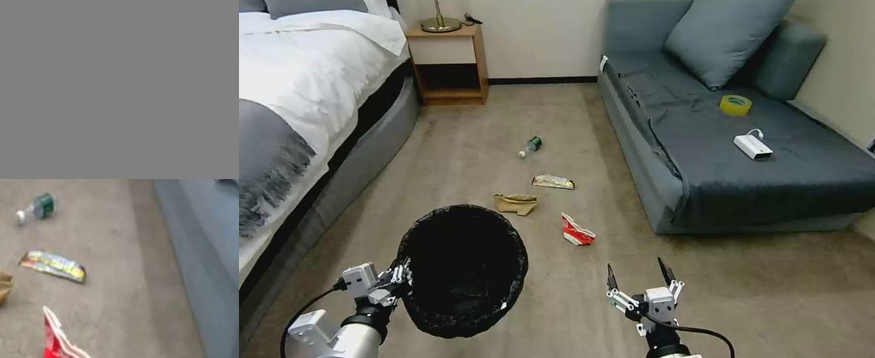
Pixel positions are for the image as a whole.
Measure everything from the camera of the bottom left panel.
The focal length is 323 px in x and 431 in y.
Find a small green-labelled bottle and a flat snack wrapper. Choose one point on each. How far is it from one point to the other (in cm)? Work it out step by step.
Small green-labelled bottle: at (35, 208), depth ≈ 117.3 cm
Flat snack wrapper: at (53, 264), depth ≈ 96.0 cm
Gap across the image ≈ 16.6 cm
Depth gap = 117.3 - 96.0 = 21.3 cm
Total distance = √(gap across the image² + depth gap²) = √(16.6² + 21.3²) = 27.0 cm
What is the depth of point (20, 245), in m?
1.048
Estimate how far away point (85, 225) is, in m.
1.214
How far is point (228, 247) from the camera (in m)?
0.603
